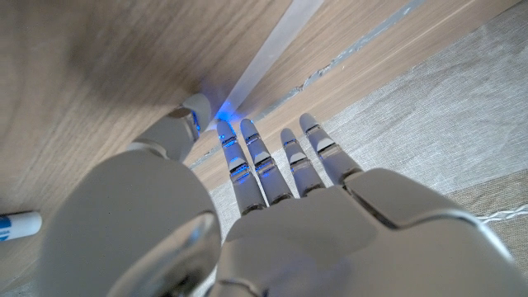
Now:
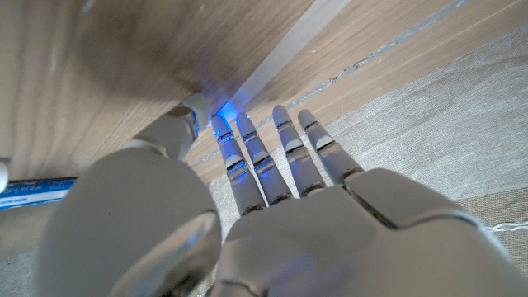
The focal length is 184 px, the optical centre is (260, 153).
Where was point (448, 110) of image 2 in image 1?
[412, 114]
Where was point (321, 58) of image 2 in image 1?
[282, 64]
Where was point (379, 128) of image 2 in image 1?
[353, 135]
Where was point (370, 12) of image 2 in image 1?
[322, 14]
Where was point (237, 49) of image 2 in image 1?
[180, 51]
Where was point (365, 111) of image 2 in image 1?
[338, 120]
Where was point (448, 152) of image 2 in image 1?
[417, 153]
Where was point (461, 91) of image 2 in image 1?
[421, 96]
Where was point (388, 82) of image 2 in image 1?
[355, 90]
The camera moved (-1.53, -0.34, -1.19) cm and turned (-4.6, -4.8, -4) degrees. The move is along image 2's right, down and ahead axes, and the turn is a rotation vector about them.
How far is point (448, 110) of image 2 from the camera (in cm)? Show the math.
In image 1: (412, 114)
Lens distortion: small
Corrected for the turn = (412, 114) rotated by (4.6, 4.8, 4) degrees = (447, 107)
Shift in y = 107 - 110 = -3 px, too small to triangulate
Depth by eye ≈ 33.8 cm
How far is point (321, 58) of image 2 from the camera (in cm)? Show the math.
In image 1: (282, 64)
Lens distortion: small, but non-square pixels can throw off triangulation
Depth by eye ≈ 14.6 cm
